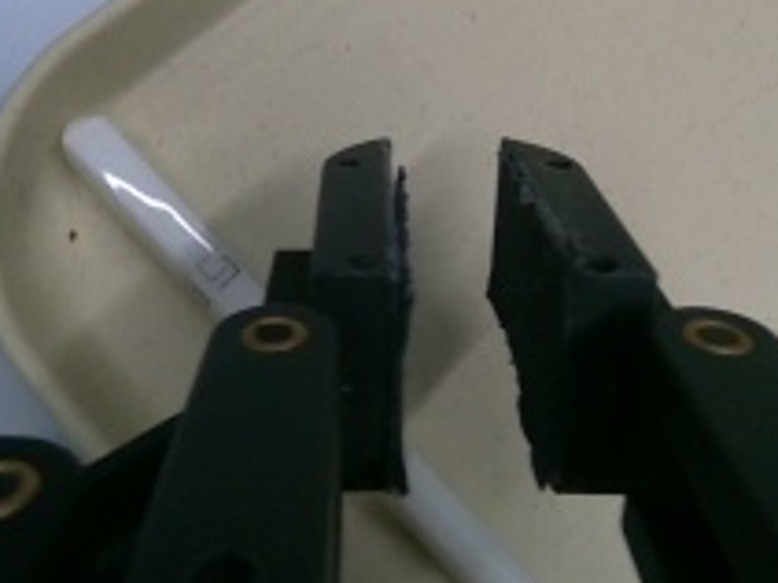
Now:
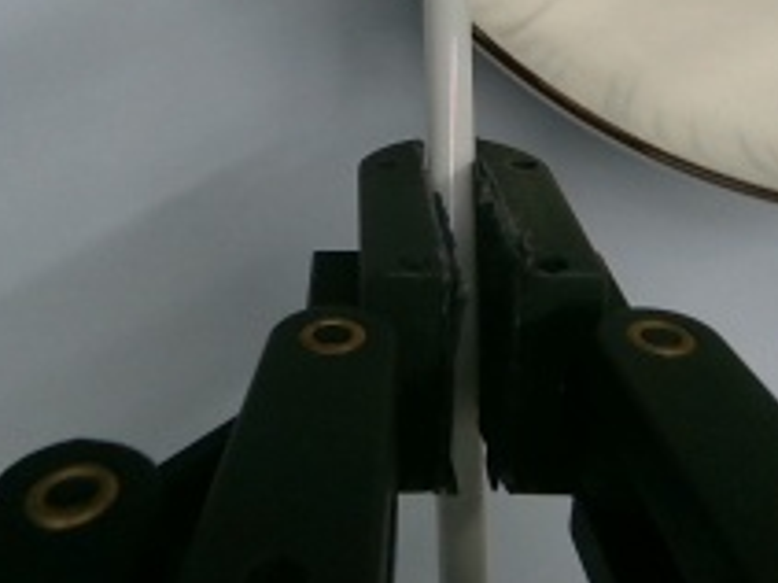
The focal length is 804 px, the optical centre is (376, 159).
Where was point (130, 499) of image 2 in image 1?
on the gripper
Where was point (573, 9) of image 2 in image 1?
out of view
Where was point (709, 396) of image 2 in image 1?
on the gripper
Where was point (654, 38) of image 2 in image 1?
out of view
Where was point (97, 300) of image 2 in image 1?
out of view
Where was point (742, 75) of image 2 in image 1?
out of view
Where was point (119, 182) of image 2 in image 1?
out of view
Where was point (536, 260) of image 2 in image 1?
on the gripper
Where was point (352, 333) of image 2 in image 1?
on the gripper
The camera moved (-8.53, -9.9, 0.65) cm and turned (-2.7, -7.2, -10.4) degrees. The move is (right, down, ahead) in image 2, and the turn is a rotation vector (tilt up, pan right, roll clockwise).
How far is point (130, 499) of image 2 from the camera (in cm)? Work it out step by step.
Same point in image 1: it moves with the camera, so can't triangulate
Depth by eye ≈ 5.5 cm
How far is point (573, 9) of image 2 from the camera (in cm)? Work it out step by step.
Same point in image 1: out of view, so can't triangulate
Depth by eye ≈ 14.6 cm
